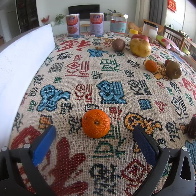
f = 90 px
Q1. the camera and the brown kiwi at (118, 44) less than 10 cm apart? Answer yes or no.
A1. No.

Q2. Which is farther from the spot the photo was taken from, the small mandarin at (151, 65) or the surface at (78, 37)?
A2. The surface at (78, 37) sits farther back.

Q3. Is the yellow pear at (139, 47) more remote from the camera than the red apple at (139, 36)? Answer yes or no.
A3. No.

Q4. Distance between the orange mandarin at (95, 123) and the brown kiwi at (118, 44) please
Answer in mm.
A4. 220 mm or so.

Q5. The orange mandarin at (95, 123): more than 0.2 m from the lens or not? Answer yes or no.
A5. No.

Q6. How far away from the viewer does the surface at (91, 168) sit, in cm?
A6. Close to 8.0 cm.

